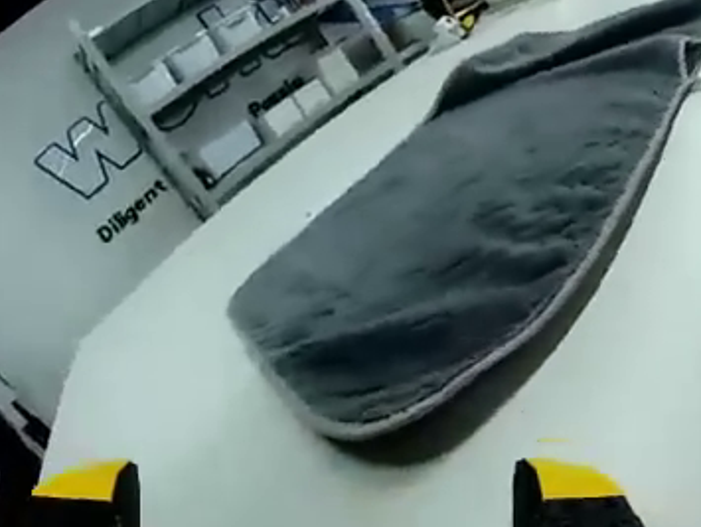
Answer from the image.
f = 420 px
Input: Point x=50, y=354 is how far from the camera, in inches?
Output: 80.8 in
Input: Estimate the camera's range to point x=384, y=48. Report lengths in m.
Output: 2.429 m
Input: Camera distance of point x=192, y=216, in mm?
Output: 2557 mm
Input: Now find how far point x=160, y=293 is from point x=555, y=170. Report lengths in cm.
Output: 65.8 cm
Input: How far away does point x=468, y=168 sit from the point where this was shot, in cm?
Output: 33.2 cm
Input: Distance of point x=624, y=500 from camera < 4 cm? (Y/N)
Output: N
